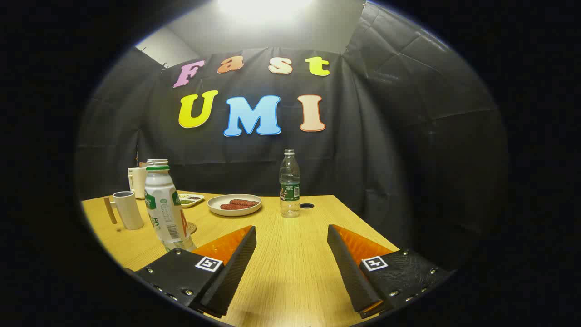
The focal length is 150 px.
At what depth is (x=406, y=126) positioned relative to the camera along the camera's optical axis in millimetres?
560

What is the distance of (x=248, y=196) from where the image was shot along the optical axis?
59.5cm

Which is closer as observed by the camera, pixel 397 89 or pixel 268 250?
pixel 268 250

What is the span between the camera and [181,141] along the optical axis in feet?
2.81

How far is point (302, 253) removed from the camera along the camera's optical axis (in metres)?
0.23

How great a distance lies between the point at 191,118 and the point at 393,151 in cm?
136.4

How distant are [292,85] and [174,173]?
1156mm

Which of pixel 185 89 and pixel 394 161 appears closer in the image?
pixel 394 161

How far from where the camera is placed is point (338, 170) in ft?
3.11

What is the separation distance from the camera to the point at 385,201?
67.9 centimetres

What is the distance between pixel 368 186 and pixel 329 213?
0.47 m

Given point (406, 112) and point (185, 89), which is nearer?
point (406, 112)

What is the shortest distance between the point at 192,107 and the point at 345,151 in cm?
120.0

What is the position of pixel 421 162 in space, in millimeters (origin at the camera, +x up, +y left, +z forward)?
(34, -575, 488)

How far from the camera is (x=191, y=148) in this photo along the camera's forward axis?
86.4cm

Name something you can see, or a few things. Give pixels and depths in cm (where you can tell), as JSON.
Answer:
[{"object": "plate", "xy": [234, 210], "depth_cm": 42.0}, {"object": "small dish", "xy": [191, 199], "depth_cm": 53.2}, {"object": "white juice bottle", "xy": [164, 206]}, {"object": "wooden table", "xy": [290, 268], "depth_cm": 18.3}, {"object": "round coaster", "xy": [193, 227], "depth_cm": 29.6}, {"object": "pale cup", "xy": [128, 210]}]

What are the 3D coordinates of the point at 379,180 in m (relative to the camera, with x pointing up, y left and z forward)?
(-0.068, -0.469, 0.730)

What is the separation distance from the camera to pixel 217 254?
0.262ft
